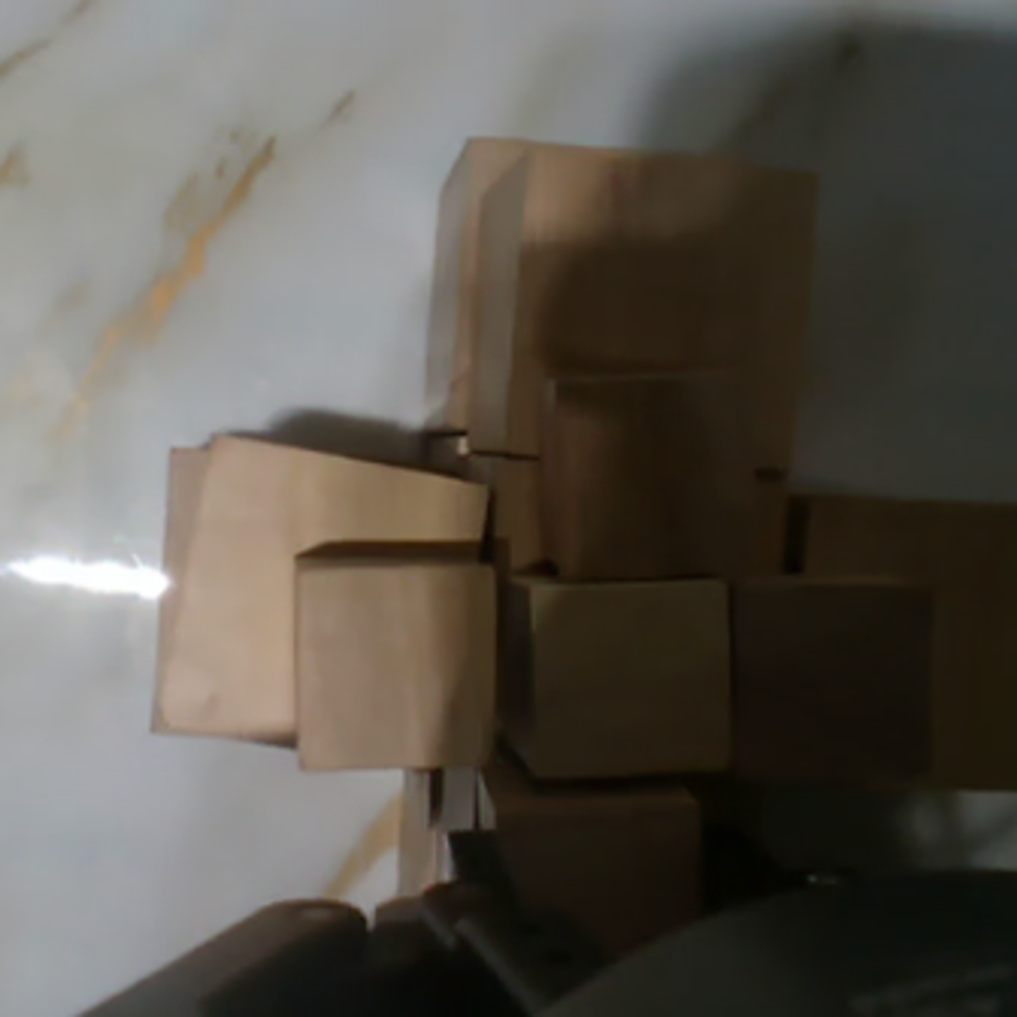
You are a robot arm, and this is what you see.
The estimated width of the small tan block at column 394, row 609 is 30 mm.
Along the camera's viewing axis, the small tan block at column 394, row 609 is 207 mm out.
